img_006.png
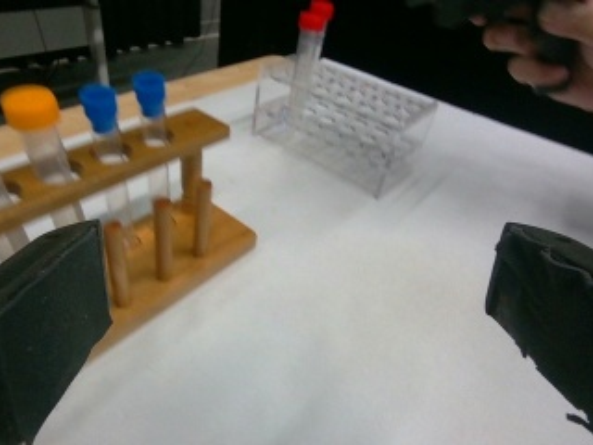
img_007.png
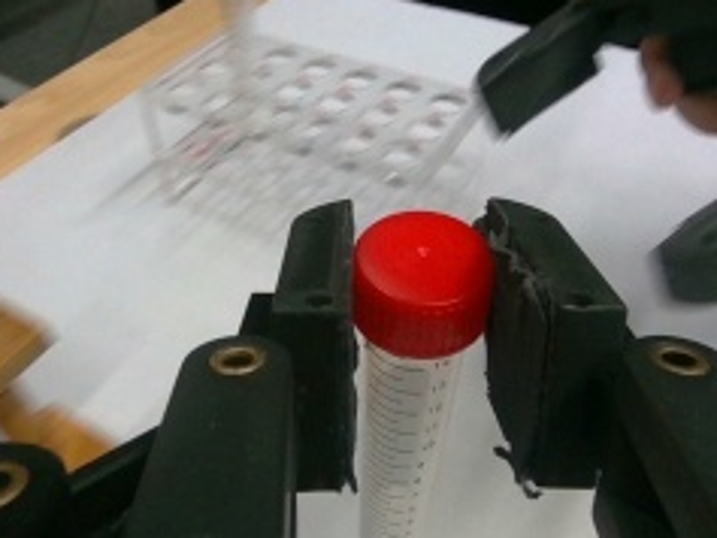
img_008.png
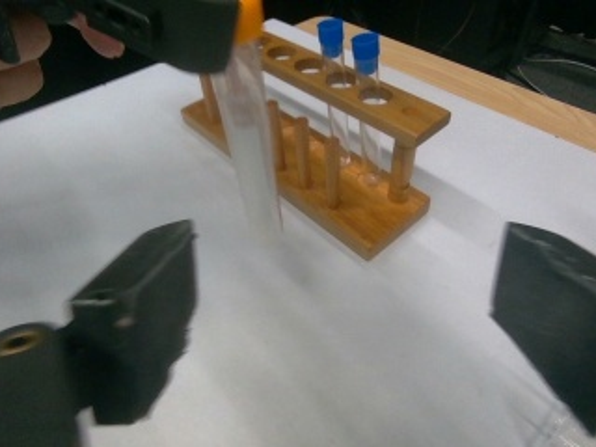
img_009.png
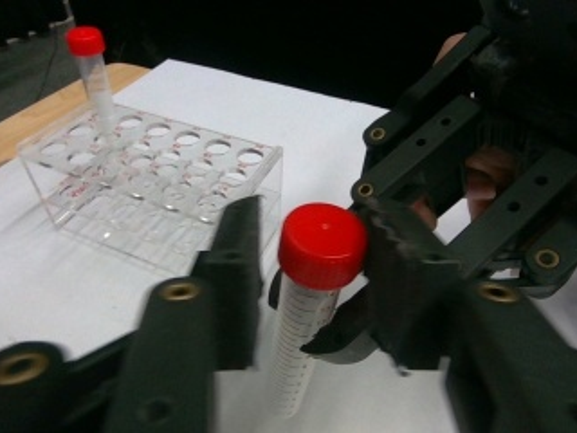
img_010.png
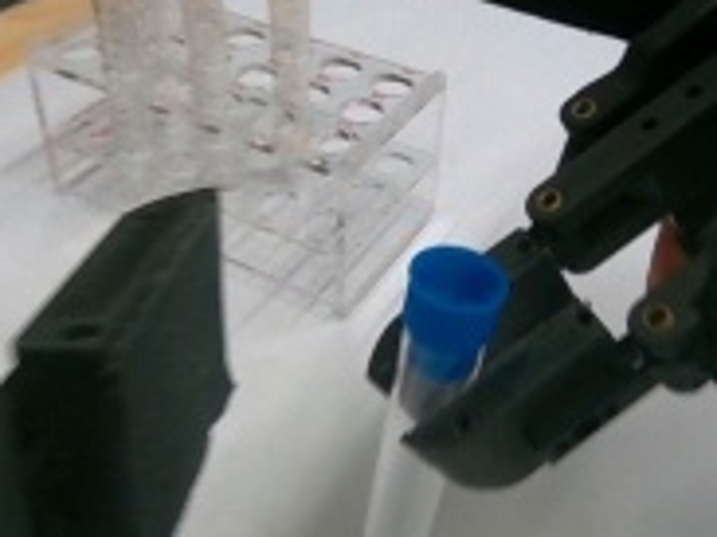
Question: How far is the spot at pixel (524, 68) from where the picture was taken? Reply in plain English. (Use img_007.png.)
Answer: The distance from the camera to the spot at pixel (524, 68) is 19.9 cm.

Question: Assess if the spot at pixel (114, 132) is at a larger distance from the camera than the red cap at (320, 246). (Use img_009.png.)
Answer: Yes

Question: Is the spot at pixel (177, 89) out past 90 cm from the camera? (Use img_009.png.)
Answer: No

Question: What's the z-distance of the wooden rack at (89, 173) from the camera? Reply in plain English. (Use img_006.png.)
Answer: The photo places the wooden rack at (89, 173) at a depth of 19.3 cm.

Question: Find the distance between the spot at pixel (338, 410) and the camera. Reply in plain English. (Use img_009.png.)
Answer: The camera's distance to the spot at pixel (338, 410) comes out to 21.2 cm.

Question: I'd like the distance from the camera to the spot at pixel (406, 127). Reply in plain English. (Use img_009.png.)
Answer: The spot at pixel (406, 127) has a depth from the camera of 13.8 cm.

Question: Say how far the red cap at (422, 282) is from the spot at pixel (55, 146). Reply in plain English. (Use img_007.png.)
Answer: In the real scene, the red cap at (422, 282) and the spot at pixel (55, 146) are separated by 38.9 cm, point to point.

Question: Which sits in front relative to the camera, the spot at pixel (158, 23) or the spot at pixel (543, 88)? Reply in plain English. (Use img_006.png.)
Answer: Weighing the spot at pixel (158, 23) against the spot at pixel (543, 88) for camera distance, the nearer is the spot at pixel (543, 88).

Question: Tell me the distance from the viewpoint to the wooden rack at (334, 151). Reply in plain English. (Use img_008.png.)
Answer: The range from the camera to the wooden rack at (334, 151) is 25.3 cm.

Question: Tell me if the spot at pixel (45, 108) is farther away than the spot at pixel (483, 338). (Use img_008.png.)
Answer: Yes

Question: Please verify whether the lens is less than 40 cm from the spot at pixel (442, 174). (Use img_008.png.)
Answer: Yes

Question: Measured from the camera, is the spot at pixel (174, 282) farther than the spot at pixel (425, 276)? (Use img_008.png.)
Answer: No

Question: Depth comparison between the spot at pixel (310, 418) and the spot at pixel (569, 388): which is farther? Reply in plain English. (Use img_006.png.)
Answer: Checking the spot at pixel (310, 418) against the spot at pixel (569, 388), the farther from the camera turns out to be the spot at pixel (310, 418).

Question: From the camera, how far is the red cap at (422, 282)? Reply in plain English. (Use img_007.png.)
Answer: Relative to the camera, the red cap at (422, 282) sits at a depth of 8.3 cm.

